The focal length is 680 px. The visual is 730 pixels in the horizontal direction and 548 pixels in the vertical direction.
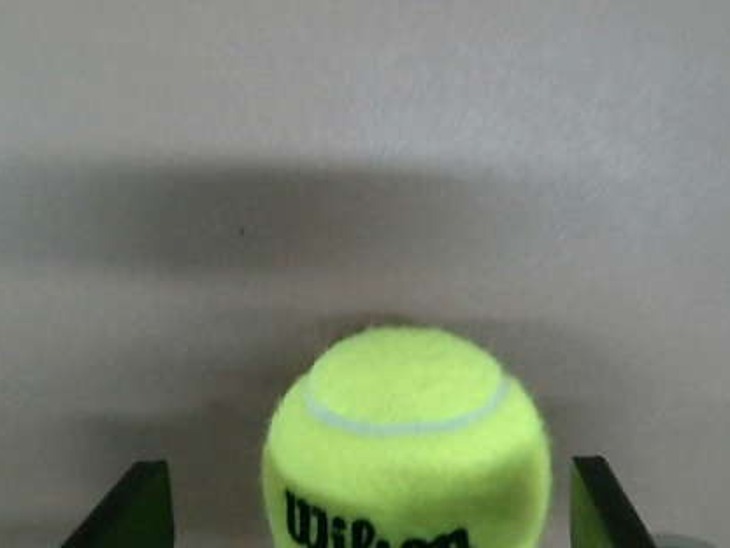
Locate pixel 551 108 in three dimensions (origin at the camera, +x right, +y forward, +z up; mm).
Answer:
(53, 185, 47)

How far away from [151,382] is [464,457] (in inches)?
3.95

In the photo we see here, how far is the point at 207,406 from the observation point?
0.657 ft

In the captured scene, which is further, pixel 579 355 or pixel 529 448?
pixel 579 355

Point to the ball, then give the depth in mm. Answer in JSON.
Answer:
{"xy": [407, 480], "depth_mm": 139}

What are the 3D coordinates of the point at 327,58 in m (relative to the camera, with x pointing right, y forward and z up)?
(-0.010, 0.186, 0.060)

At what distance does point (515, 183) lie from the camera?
0.617ft

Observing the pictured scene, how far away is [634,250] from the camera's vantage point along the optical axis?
0.189 metres

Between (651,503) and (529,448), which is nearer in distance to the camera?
(529,448)

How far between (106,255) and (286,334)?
2.17 inches

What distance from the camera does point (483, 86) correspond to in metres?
0.185

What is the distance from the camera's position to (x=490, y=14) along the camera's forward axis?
18.2 centimetres

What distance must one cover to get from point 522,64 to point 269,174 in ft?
0.253

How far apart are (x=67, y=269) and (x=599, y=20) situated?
0.540ft

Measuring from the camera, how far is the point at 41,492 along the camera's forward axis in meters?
0.205

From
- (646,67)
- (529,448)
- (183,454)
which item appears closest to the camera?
(529,448)

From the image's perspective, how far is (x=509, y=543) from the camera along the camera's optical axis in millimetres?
144

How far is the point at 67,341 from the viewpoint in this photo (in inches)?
7.84
